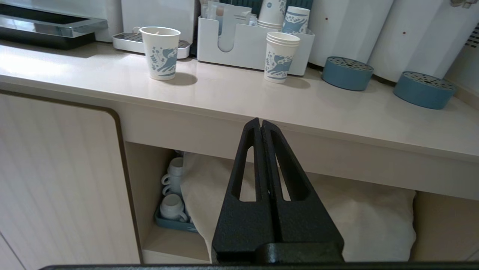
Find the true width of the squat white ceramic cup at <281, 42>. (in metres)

The width across the squat white ceramic cup at <281, 42> works out to 0.06 meters.

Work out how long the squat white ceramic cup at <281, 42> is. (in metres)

Measured along its longest side, the squat white ceramic cup at <281, 42> is about 0.11 meters.

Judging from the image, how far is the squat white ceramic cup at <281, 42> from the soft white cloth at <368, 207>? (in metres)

From the squat white ceramic cup at <281, 42> to the soft white cloth at <368, 207> it is 0.51 meters.

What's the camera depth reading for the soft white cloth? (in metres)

Relative to the camera, the soft white cloth sits at a depth of 0.68 meters.

